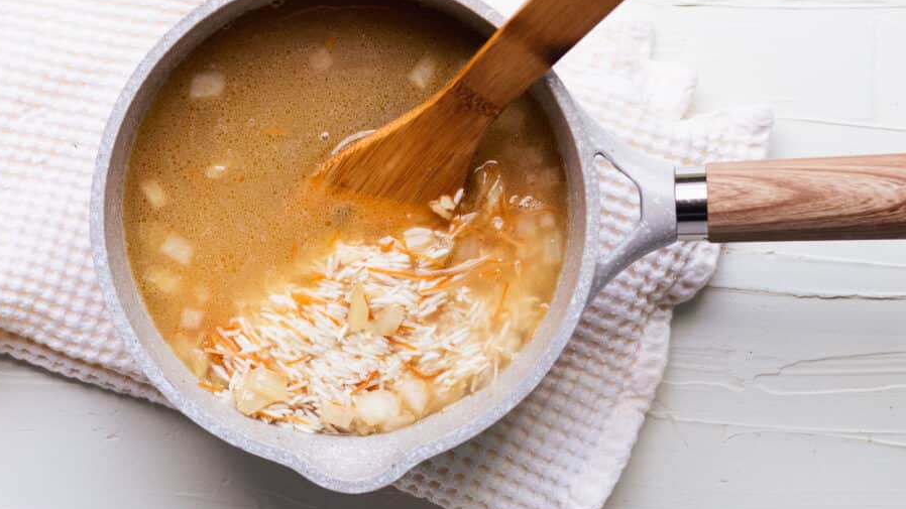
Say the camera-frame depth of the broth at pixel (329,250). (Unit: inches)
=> About 24.3 in.
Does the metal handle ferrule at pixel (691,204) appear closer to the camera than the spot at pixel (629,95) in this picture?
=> Yes.
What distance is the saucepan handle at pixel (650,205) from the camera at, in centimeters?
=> It's about 56.8 cm away.
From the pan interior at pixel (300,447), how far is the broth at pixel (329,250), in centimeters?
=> Straight line: 7.8 cm.
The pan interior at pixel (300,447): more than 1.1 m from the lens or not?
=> No.
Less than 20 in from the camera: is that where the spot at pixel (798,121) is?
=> No.
